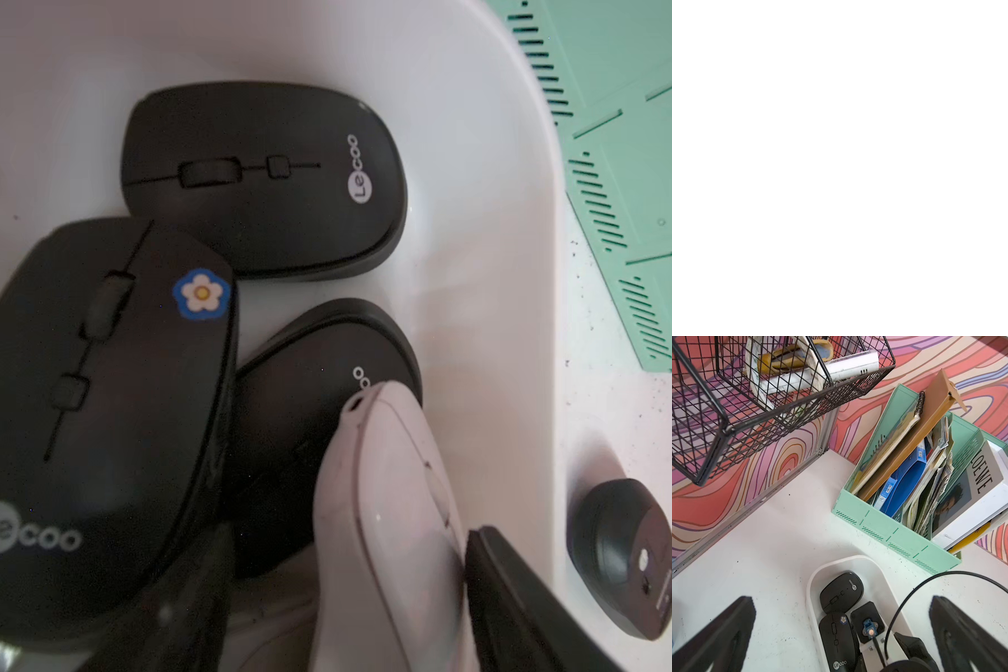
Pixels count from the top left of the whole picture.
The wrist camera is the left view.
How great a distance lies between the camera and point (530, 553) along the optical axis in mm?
112

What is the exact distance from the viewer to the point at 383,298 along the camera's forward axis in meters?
0.161

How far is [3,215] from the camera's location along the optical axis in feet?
0.358

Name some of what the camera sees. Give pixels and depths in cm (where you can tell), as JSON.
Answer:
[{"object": "flower sticker", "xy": [202, 294], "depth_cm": 9.2}, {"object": "end wall", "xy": [285, 41]}, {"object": "white mouse", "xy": [390, 524], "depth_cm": 7.8}]

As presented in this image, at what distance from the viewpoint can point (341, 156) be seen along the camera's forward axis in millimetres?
124

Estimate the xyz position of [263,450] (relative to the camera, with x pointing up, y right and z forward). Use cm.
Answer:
(-3.1, -2.1, 11.1)

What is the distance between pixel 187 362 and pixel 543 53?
0.241m

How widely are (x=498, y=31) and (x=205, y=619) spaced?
178mm

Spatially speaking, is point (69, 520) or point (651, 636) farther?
point (651, 636)

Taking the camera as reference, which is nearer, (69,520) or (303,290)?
(69,520)

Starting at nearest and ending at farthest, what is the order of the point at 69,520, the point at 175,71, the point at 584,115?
the point at 69,520
the point at 175,71
the point at 584,115

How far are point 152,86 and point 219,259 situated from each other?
0.240 feet

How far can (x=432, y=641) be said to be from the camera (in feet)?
0.247

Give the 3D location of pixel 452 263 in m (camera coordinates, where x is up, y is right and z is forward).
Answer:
(0.029, 0.050, 0.157)

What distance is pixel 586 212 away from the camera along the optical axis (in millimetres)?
226

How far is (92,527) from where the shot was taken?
0.078 metres

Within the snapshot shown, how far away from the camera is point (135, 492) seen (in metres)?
0.080

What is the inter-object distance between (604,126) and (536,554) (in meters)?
0.206
